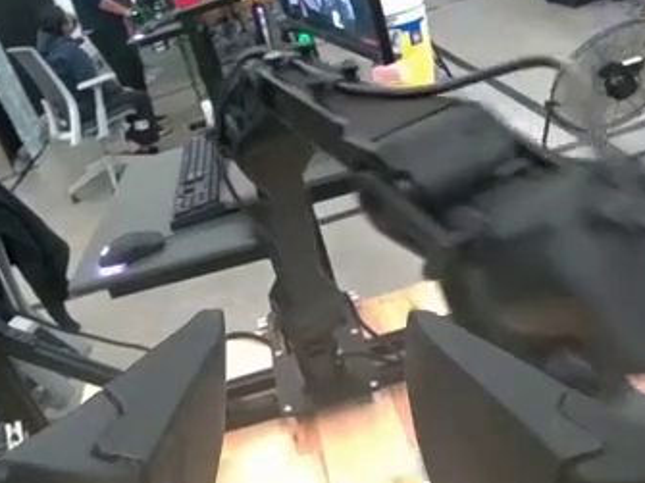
Find the real distance, not the image one, between the spot at pixel (24, 99) and the spot at pixel (68, 106). (Unit: inches)
Answer: The distance of the spot at pixel (24, 99) from the spot at pixel (68, 106) is about 52.1 inches.
How far is the spot at pixel (24, 99) from me, looking through this camera? (Unit: inches)
Answer: The camera sees the spot at pixel (24, 99) at a depth of 178.8 inches.
which is nearer, the spot at pixel (499, 258) or the spot at pixel (420, 18)
Answer: Comparing how far the spot at pixel (499, 258) and the spot at pixel (420, 18) are from the camera, the nearer is the spot at pixel (499, 258).
How far is the spot at pixel (114, 278) located from the spot at pixel (420, 18)? (Unit: inches)
Answer: The actual distance between the spot at pixel (114, 278) and the spot at pixel (420, 18) is close to 26.9 inches.
